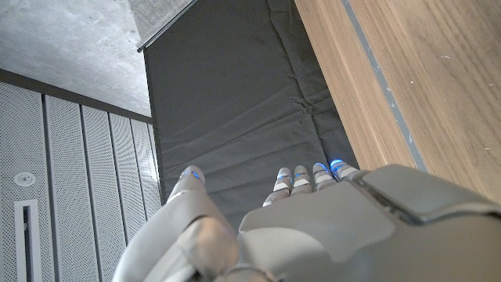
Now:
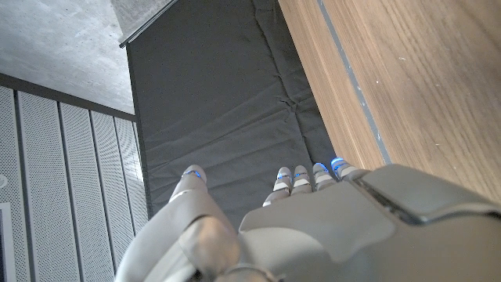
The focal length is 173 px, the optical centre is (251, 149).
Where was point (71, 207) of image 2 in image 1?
[91, 205]
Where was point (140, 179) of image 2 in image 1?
[155, 179]
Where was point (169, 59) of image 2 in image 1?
[184, 62]
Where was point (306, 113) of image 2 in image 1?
[323, 115]
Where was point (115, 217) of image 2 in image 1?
[131, 215]
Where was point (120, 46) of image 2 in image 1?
[138, 51]
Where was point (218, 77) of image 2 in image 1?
[233, 80]
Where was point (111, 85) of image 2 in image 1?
[128, 88]
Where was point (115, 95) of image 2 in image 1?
[132, 97]
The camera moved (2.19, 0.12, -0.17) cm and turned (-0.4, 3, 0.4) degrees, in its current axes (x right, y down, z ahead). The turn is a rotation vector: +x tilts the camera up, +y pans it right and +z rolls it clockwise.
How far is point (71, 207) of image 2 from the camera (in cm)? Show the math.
Match in image 1: (91, 205)
Lens distortion: small
With the camera's turn undone = (91, 205) rotated by (0.4, -3, -0.4) degrees = (74, 208)
Disparity in x = 74 - 71 = 3 px, too small to triangulate
Depth ≈ 114.0 cm
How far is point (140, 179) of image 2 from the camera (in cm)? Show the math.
Match in image 1: (155, 179)
Lens distortion: small
With the camera's turn undone = (155, 179) rotated by (0.4, -3, -0.4) degrees = (143, 179)
Disparity in x = 143 - 140 = 3 px, too small to triangulate
Depth ≈ 170.3 cm
